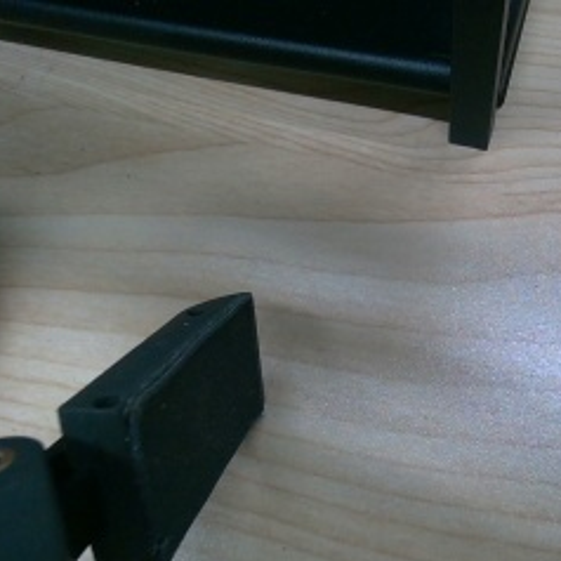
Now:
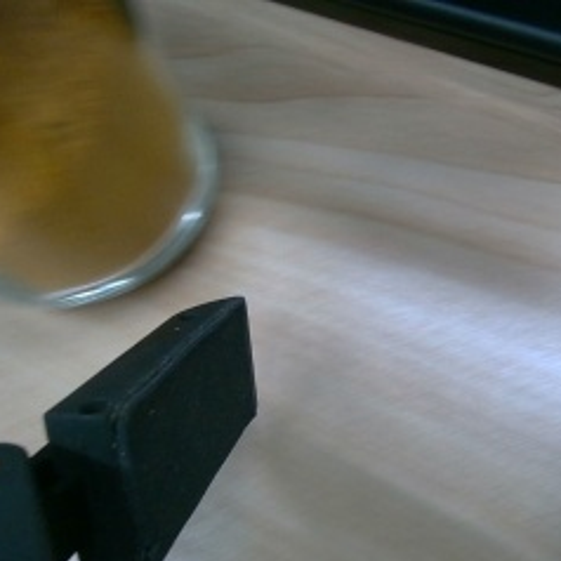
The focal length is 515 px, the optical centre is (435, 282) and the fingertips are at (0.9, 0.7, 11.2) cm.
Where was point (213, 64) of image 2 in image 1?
out of view
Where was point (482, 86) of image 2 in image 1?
[312, 121]
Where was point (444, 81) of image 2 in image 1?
[269, 121]
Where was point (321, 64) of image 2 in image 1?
[125, 117]
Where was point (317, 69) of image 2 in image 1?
[120, 123]
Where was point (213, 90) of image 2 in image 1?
out of view
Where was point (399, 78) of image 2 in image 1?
[216, 123]
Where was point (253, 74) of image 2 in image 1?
[43, 138]
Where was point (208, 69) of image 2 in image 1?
out of view
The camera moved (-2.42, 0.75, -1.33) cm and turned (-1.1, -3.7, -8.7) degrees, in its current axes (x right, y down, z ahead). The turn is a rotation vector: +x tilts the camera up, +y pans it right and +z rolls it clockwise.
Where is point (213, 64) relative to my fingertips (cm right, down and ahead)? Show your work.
In image 1: out of view, so can't triangulate
Estimated depth ~ 12.3 cm
Right of the camera = (x - centre x) * depth / focal length = (213 - 435) * 12.3 / 515 = -5.3 cm
Down from the camera = (y - centre y) * depth / focal length = (64 - 282) * 12.3 / 515 = -5.2 cm
From the fingertips = (right, down, depth) - fingertips = (-5.3, -5.2, 12.3) - (0.9, 0.7, 11.2) = (-6.2, -5.9, 1.1) cm
Between the fingers? no
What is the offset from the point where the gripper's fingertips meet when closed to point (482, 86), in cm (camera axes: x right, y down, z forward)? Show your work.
In image 1: (312, 121)
Lens distortion: small
Without the rotation = (312, 121) rotated by (1.1, 3.7, 8.7) degrees = (372, 98)
Disparity in x = 372 - 482 = -110 px
Pixels from centre = 372 - 435 = -63 px
Depth = (focal length * move right - pixels from centre * move ahead) / disparity = (515 * (-2.42) - (-63) * (-1.33)) / (-110) = (-1246.3 - 83.79) / (-110) = -1330.09 / (-110) = 12.1 cm
Right of the camera = (x - centre x) * depth / focal length = (482 - 435) * 12.1 / 515 = 1.1 cm
Down from the camera = (y - centre y) * depth / focal length = (86 - 282) * 12.1 / 515 = -4.6 cm
From the fingertips = (right, down, depth) - fingertips = (1.1, -4.6, 12.1) - (0.9, 0.7, 11.2) = (0.2, -5.3, 0.9) cm
Between the fingers? no
